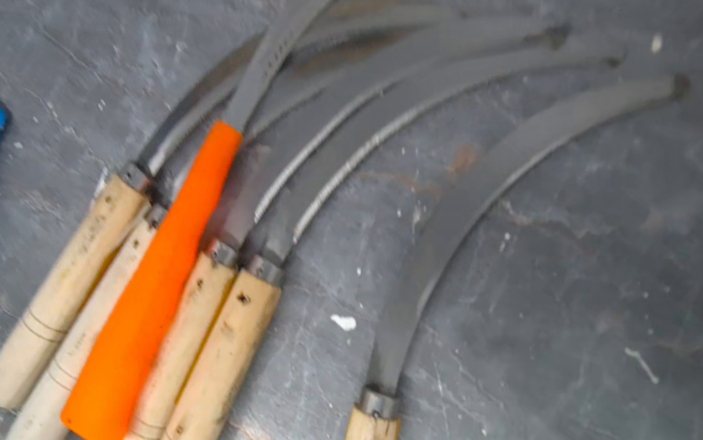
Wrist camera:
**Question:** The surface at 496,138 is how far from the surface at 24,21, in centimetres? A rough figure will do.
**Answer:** 26

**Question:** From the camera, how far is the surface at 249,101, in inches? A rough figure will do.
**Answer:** 9

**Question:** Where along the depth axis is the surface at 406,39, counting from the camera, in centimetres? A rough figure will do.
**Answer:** 22

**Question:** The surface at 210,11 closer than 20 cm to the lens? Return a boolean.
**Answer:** false

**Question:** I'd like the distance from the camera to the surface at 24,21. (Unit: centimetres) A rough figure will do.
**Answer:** 27

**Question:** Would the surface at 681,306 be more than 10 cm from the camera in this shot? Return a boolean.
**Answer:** true

